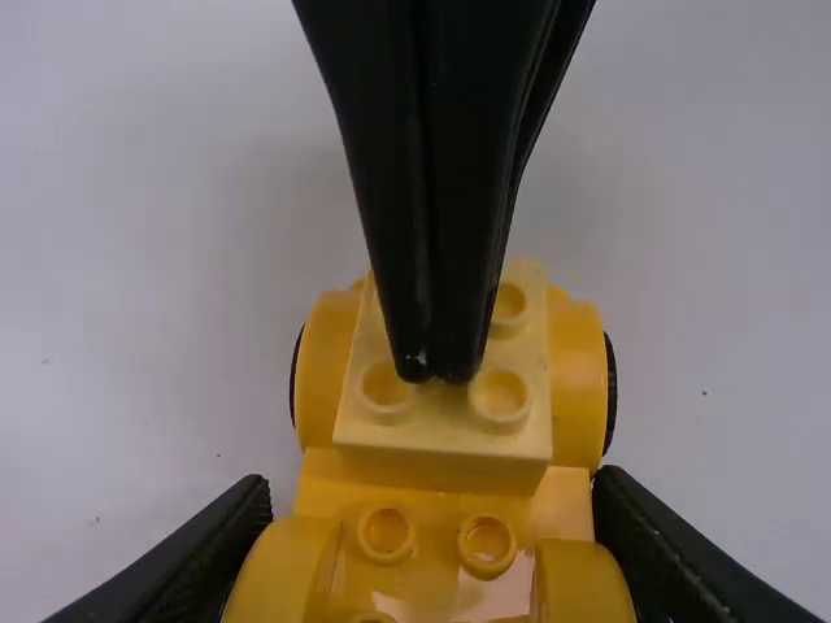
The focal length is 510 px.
In the wrist view, the vertical jog that puts the tool tip in line with the pale-yellow block at 442,440 is 2.5 cm up.
In camera coordinates, the pale-yellow block at 442,440 has a depth of 7.2 cm.
